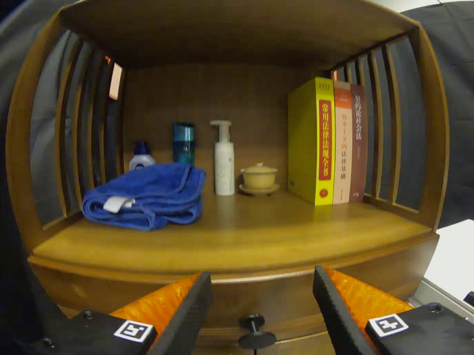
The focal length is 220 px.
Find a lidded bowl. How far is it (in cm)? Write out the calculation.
Position in the image: (259, 177)
Endpoints: (240, 179), (276, 179)
Apparent span = 276 - 240 = 36 px
Real span: about 8.5 cm
Distance = focal length * real span / apparent span = 220 * 8.5 / 36 = 51.9 cm
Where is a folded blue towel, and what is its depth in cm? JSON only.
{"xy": [144, 194], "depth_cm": 30.8}
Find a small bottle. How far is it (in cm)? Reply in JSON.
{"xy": [142, 155], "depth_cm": 48.1}
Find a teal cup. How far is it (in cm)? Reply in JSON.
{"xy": [183, 142], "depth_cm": 50.2}
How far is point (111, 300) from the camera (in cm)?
18.0
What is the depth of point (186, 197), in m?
0.335
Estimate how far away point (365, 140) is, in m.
0.453
